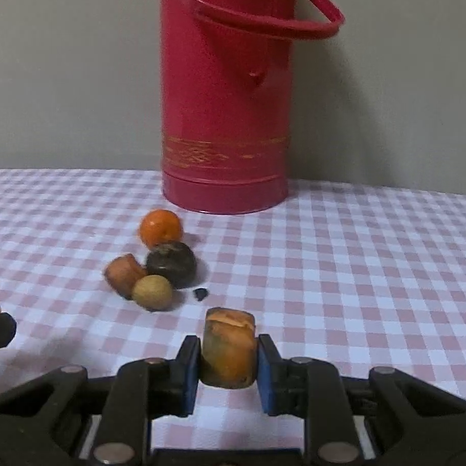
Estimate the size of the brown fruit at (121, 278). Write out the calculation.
True span ~ 2.7 cm
Edges: (112, 288), (138, 262)
Apparent span = sqrt((138 - 112)**2 + (288 - 262)**2) = 37 px
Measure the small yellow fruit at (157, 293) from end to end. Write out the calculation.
True span ~ 2.9 cm
Edges: (132, 293), (172, 293)
Apparent span = 172 - 132 = 40 px
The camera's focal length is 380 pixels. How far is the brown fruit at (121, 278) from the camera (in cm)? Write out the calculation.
Depth = focal length * true span / apparent span = 380 * 2.7 / 37 = 27.7 cm
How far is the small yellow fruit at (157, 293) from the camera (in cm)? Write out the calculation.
Depth = focal length * true span / apparent span = 380 * 2.9 / 40 = 27.6 cm
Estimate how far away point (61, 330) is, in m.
0.25
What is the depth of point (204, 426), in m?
0.19
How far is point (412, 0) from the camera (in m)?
0.38
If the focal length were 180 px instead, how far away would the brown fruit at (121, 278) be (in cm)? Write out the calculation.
Depth = focal length * true span / apparent span = 180 * 2.7 / 37 = 13.1 cm
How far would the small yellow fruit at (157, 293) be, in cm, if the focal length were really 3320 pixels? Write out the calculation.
Depth = focal length * true span / apparent span = 3320 * 2.9 / 40 = 240.7 cm
